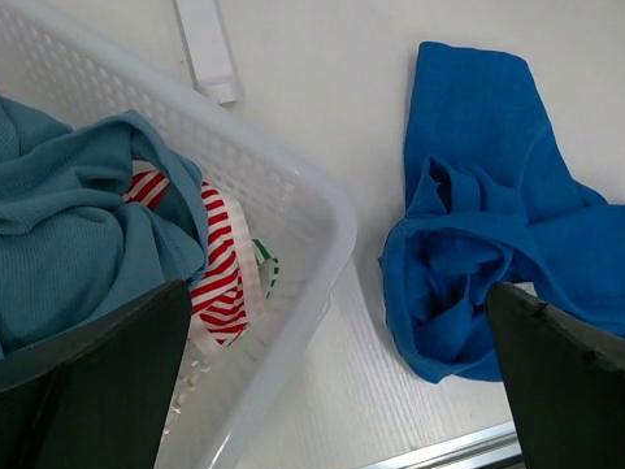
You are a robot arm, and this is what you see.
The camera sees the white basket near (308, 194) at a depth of 29.9 cm.
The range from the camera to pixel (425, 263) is 35.2 cm.
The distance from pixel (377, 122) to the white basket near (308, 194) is 14.7 cm.
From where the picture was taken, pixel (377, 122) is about 41.6 cm away.
